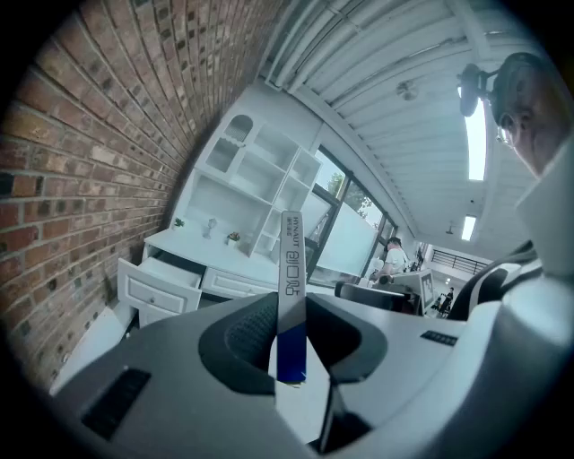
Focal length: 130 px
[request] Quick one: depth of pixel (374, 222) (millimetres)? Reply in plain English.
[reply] Looking through the camera, pixel (374, 222) is about 3039 millimetres away.
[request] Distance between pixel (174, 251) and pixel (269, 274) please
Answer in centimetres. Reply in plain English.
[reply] The Euclidean distance from pixel (174, 251) to pixel (269, 274) measures 65.2 centimetres.
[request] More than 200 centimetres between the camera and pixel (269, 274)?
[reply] no
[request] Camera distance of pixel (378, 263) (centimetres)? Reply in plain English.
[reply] The distance between the lens and pixel (378, 263) is 240.8 centimetres.
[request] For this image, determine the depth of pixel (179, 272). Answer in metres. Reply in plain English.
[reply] Looking through the camera, pixel (179, 272) is about 0.668 metres away.
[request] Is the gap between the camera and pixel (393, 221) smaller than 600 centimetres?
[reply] yes
